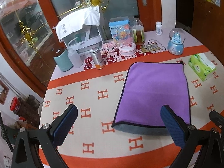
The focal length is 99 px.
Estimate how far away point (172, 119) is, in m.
0.082
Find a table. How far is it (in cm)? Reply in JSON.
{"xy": [86, 145], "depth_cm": 29.5}
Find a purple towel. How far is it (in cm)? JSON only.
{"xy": [154, 90], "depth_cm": 38.9}
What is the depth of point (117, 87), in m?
0.443
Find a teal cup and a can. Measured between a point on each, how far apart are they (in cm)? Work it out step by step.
Teal cup: at (62, 60), depth ≈ 53.6 cm
Can: at (97, 58), depth ≈ 49.3 cm
Difference across the image ≈ 23.9 cm
Depth difference = 53.6 - 49.3 = 4.3 cm
Distance = sqrt(difference across the image^2 + depth difference^2) = sqrt(23.9^2 + 4.3^2) = 24.3 cm
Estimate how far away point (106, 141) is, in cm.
29.8
